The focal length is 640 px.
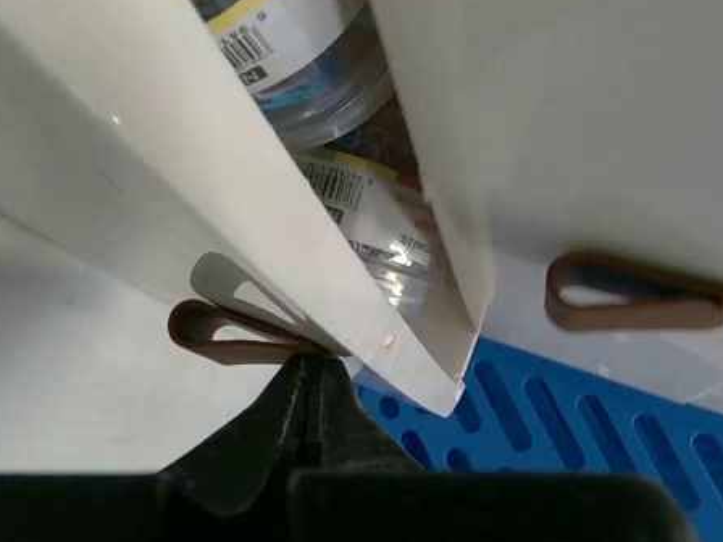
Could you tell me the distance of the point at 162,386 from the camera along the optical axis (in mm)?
198

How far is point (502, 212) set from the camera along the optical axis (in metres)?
0.132

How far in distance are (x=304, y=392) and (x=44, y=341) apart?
7.4 cm

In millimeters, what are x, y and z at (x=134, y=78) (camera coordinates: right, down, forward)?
(-22, -19, 62)

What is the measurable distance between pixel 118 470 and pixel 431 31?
0.160 meters

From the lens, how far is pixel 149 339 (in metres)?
0.185

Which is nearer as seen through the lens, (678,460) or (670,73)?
(670,73)

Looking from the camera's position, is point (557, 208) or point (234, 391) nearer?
point (557, 208)

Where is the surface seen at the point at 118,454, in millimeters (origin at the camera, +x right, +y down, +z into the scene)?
(-74, 56, 187)

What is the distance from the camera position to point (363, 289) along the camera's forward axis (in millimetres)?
130

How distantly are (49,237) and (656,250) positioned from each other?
12.7 cm

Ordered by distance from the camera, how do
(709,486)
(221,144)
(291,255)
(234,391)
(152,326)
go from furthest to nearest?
(709,486), (234,391), (152,326), (291,255), (221,144)

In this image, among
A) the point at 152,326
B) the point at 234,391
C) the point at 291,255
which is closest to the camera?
the point at 291,255

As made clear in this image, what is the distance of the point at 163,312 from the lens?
0.188 metres

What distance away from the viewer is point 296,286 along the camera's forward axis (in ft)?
0.342

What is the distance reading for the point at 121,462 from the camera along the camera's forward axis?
7.48 inches

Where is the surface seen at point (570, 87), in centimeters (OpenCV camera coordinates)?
(2.9, -2.5, 8.9)

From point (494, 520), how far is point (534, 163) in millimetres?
86

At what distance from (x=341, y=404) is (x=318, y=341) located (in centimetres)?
2.6

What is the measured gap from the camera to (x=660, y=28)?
7.4 centimetres

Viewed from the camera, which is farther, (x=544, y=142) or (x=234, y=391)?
(x=234, y=391)

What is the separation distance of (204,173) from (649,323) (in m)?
0.099

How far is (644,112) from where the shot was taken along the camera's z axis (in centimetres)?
8.8
